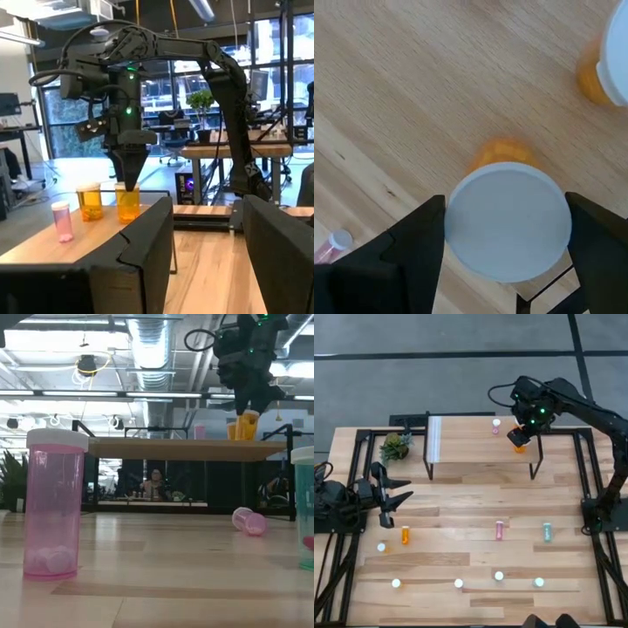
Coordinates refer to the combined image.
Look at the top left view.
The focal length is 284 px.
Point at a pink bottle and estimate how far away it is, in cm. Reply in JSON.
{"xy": [62, 221], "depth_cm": 44.2}
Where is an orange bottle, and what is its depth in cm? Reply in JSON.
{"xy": [127, 202], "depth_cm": 49.7}
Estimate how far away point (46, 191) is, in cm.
404.8
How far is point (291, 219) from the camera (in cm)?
8.3
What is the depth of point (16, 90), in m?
4.541
